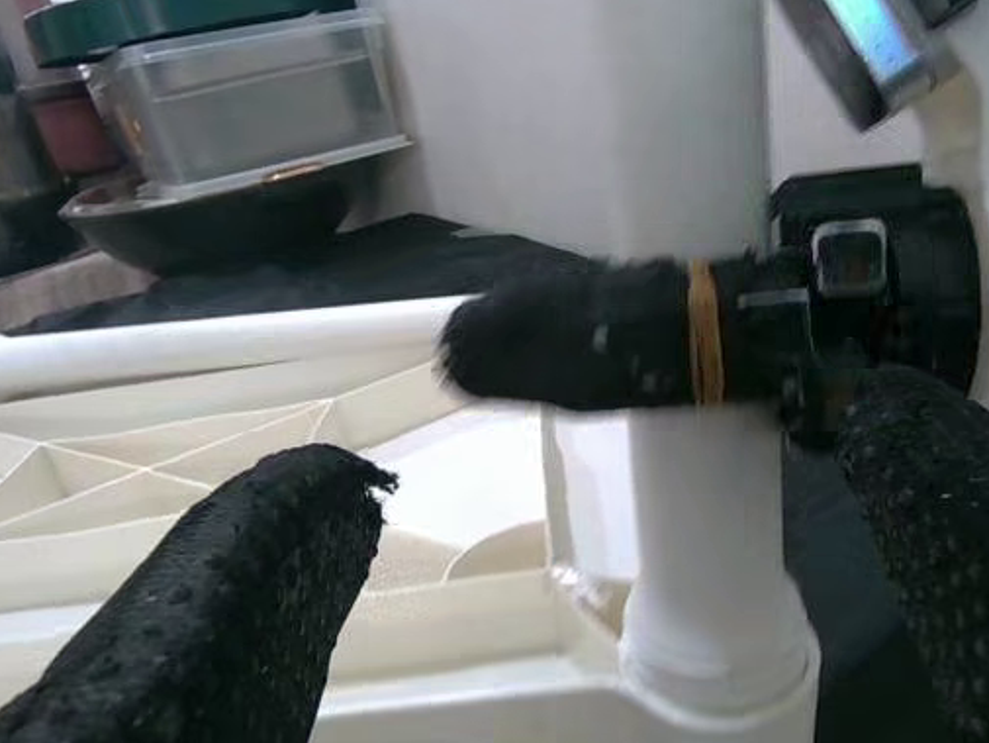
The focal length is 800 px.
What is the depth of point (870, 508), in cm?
9.2
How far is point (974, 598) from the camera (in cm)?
7.2
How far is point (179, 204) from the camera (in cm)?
72.6
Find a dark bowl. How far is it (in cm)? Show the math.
Pixel: (132, 228)
Endpoints: (80, 231), (344, 218)
Size in pixels = √((344 - 80)² + (231 - 218)²) = 264 px
Physical size ≈ 24.9 cm
Depth = focal length × physical size / size in pixels = 800 × 24.9 / 264 = 75.5 cm
